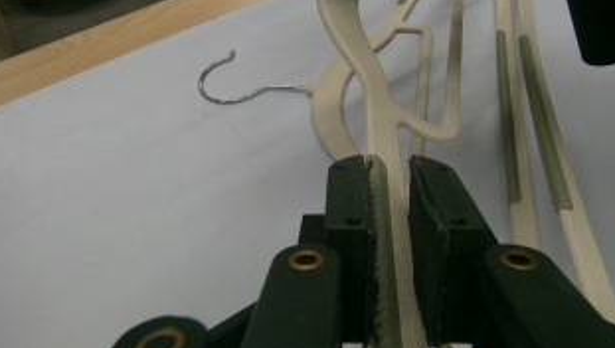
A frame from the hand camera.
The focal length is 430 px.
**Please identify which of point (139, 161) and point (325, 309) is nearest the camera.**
Point (325, 309) sits closer.

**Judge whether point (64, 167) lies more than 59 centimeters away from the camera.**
Nope.

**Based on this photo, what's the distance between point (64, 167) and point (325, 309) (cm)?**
Just about 25.3 centimeters.

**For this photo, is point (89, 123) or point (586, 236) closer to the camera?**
The nearer one is point (586, 236).

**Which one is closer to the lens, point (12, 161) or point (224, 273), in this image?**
Point (224, 273), it seems.

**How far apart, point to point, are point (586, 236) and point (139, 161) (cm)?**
Somewhere around 24.4 centimeters.

